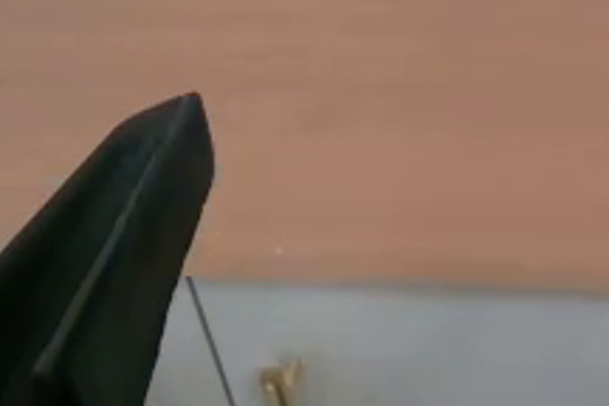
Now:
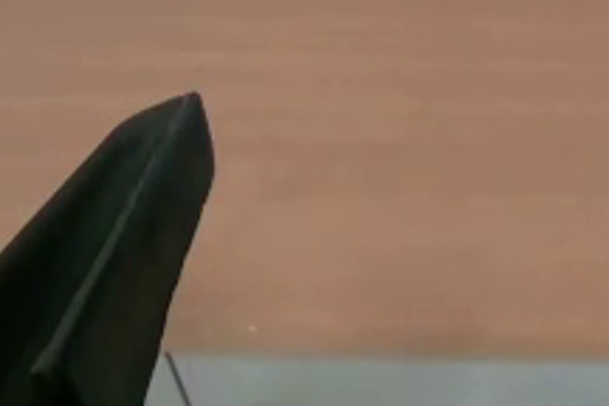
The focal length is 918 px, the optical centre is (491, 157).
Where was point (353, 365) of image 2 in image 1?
[376, 297]
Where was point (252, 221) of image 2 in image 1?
[277, 155]
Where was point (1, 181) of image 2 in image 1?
[28, 114]
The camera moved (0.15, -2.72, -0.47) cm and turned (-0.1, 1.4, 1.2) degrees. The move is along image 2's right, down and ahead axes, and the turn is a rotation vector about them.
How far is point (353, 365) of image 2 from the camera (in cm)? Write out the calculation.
In image 1: (376, 297)
Lens distortion: small
Corrected for the turn = (376, 297) rotated by (0.1, -1.4, -1.2) degrees = (356, 298)
Shift in y = 298 - 365 = -67 px
Pixels from centre = 298 - 157 = 141 px
Depth = (focal length · move down - pixels from centre · move ahead) / shift = (918 · (-2.72) - 141 · (-0.47)) / (-67) = (-2496.96 - (-66.27)) / (-67) = -2430.69 / (-67) = 36.3 cm
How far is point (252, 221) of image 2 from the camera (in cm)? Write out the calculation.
In image 1: (277, 155)
Lens distortion: small
Corrected for the turn = (277, 155) rotated by (0.1, -1.4, -1.2) degrees = (253, 158)
Shift in y = 158 - 221 = -63 px
Pixels from centre = 158 - 157 = 1 px
Depth = (focal length · move down - pixels from centre · move ahead) / shift = (918 · (-2.72) - 1 · (-0.47)) / (-63) = (-2496.96 - (-0.47)) / (-63) = -2496.49 / (-63) = 39.6 cm
